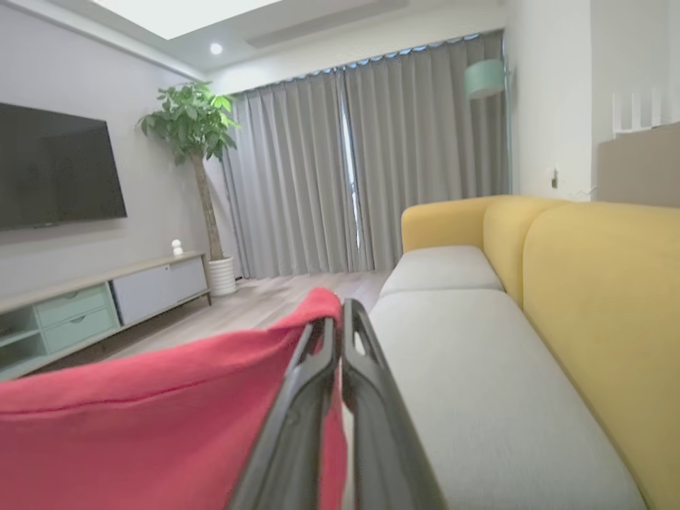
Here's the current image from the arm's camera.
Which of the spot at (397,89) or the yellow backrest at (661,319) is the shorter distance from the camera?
the yellow backrest at (661,319)
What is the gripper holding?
The gripper is holding a piece of red fabric.
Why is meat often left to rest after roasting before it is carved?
Resting lets the juices settle back through the meat so that fewer run out when it is cut.
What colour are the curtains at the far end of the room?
Grey
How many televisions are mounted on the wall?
There is one television on the wall.
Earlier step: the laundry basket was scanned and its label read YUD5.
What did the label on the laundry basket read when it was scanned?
The laundry basket's label read YUD5.
